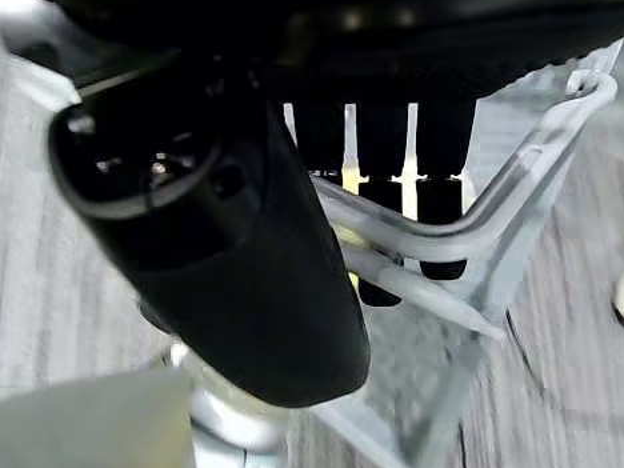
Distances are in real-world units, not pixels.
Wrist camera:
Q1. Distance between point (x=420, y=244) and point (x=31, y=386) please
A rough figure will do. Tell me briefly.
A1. roughly 0.66 meters

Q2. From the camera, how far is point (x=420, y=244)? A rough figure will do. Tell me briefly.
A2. Around 0.11 meters.

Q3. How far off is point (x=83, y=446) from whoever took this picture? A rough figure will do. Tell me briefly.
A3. About 0.12 meters.

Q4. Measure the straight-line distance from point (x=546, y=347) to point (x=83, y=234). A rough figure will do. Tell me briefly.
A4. Best guess: 0.70 meters.

